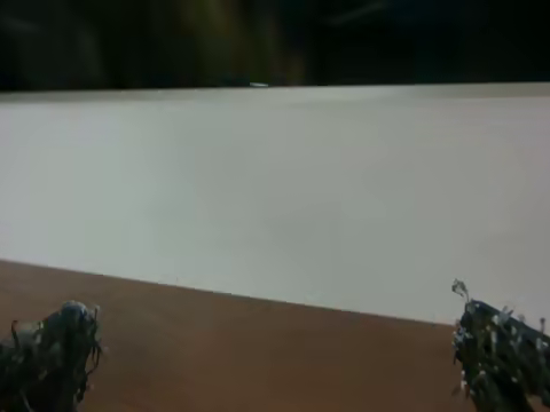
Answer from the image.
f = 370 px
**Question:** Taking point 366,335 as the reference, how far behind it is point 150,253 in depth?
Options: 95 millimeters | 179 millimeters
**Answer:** 179 millimeters

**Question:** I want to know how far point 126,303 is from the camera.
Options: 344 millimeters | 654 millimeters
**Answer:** 654 millimeters

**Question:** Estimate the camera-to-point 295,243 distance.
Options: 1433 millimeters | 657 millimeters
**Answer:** 657 millimeters

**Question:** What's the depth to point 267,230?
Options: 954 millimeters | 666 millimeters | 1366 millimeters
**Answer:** 666 millimeters

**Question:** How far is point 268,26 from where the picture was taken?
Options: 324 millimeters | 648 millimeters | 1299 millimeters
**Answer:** 648 millimeters

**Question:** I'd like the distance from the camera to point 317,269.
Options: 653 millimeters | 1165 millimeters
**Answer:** 653 millimeters

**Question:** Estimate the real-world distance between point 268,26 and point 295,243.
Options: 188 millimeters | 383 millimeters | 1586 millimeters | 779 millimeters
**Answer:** 383 millimeters

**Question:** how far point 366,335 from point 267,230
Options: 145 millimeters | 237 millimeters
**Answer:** 237 millimeters

